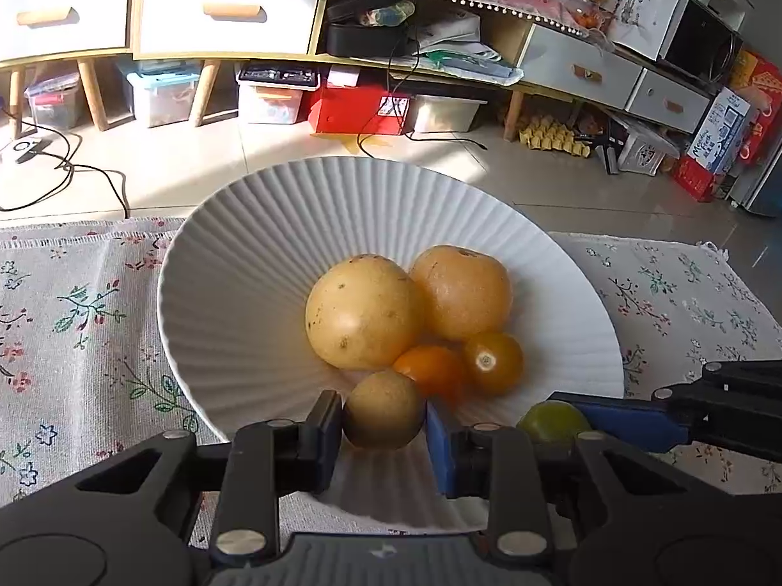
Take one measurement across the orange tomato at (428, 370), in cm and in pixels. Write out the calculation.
Physical size ≈ 2.8 cm
Opposite edges: (393, 365), (463, 376)
Size in the image = √((463 − 393)² + (376 − 365)²) = 71 px
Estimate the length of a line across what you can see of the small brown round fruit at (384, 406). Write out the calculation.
Physical size ≈ 2.6 cm
Opposite edges: (383, 450), (386, 368)
Size in the image = √((386 − 383)² + (450 − 368)²) = 82 px
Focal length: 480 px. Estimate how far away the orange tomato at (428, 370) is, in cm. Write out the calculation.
Depth = focal length × physical size ÷ size in the image = 480 × 2.8 ÷ 71 = 18.9 cm
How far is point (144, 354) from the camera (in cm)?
18.4
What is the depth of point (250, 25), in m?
0.828
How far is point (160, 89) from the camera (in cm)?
88.3
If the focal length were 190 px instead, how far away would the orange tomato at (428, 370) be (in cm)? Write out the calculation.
Depth = focal length × physical size ÷ size in the image = 190 × 2.8 ÷ 71 = 7.5 cm
